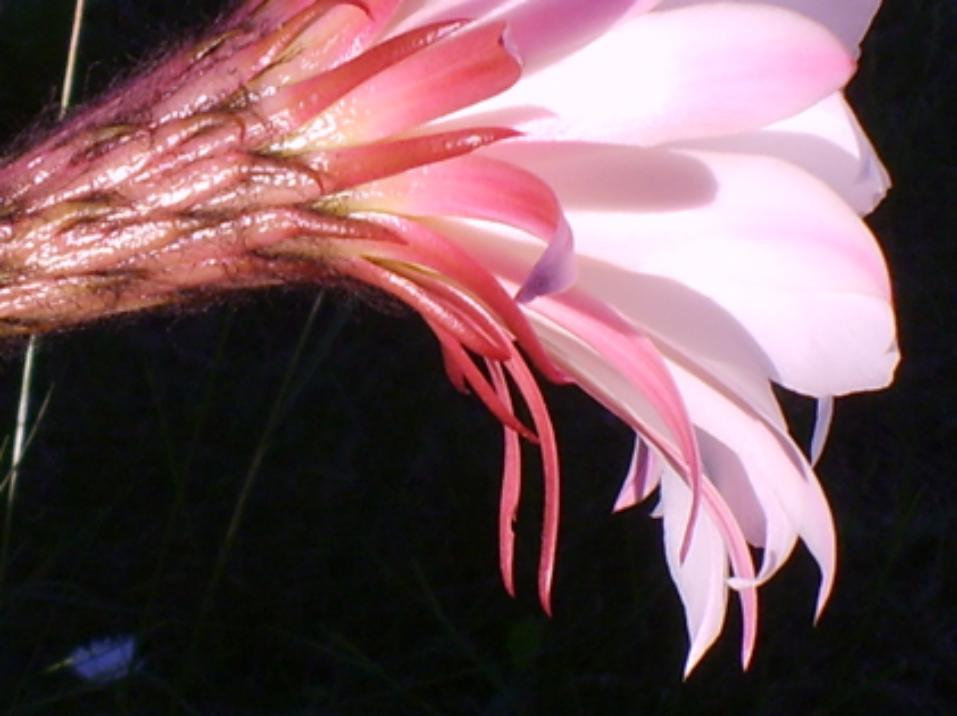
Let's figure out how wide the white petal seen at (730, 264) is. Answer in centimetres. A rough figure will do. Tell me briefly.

Probably around 3 cm.

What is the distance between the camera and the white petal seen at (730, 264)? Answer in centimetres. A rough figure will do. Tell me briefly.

Roughly 34 cm from the viewpoint.

